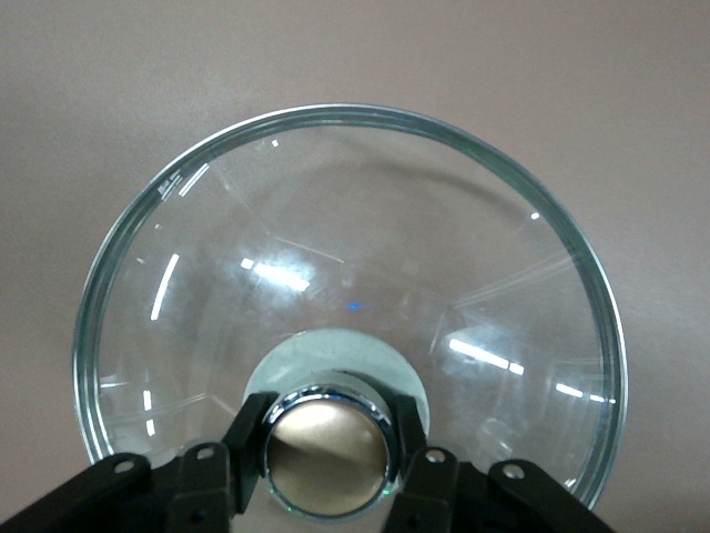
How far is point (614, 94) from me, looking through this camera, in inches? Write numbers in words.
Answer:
ten inches
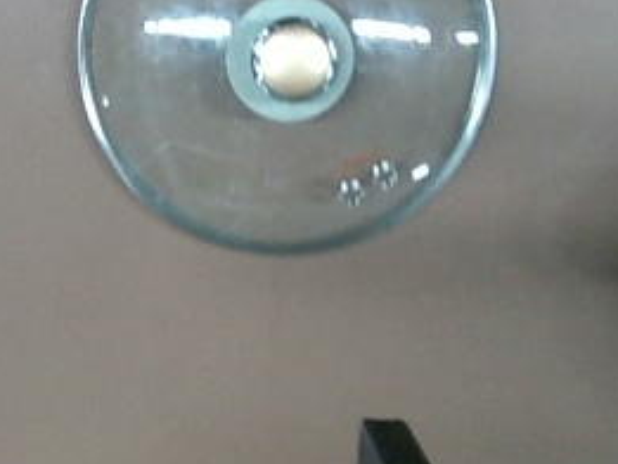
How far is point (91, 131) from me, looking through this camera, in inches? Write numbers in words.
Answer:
twenty-one inches
